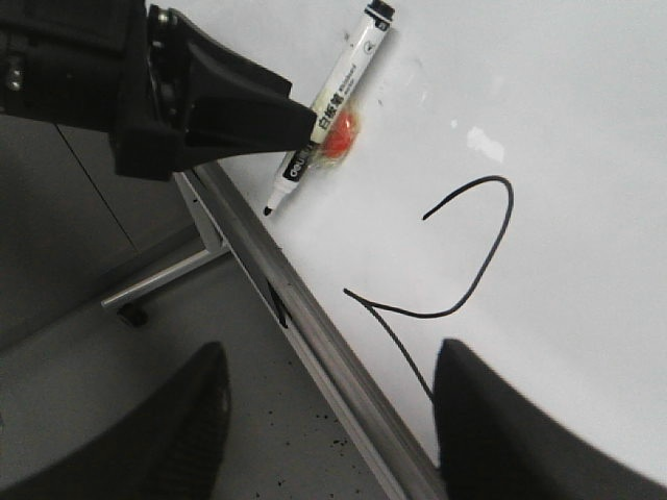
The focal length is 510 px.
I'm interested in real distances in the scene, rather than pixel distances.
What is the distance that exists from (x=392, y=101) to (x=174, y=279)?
48.50 inches

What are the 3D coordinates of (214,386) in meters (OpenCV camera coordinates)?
(-0.024, 0.028, 0.098)

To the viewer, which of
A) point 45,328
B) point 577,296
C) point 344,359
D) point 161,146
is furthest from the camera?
point 45,328

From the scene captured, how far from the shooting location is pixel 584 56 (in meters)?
0.213

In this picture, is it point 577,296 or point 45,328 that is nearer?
point 577,296

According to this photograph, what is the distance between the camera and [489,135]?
24.0cm

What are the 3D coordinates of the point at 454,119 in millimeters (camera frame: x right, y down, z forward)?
(58, -59, 252)

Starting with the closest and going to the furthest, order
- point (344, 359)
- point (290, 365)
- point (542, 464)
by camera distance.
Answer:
point (542, 464)
point (344, 359)
point (290, 365)

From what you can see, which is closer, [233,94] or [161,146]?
[161,146]

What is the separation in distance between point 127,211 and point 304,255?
979 millimetres

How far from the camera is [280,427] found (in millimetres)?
1154

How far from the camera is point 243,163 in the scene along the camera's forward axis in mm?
366

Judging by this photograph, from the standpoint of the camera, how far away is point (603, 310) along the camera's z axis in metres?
0.203

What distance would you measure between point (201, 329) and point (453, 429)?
1.280 m

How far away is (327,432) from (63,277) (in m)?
0.724

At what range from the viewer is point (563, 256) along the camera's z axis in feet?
0.703

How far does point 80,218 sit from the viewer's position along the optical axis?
1.124 metres

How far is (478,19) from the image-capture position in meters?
0.246

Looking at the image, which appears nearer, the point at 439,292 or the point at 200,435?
the point at 200,435

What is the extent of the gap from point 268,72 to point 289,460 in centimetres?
103.5

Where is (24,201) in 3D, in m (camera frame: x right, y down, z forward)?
(-0.618, -0.074, 1.016)

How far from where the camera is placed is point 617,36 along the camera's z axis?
205 mm

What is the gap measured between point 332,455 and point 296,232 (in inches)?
35.98
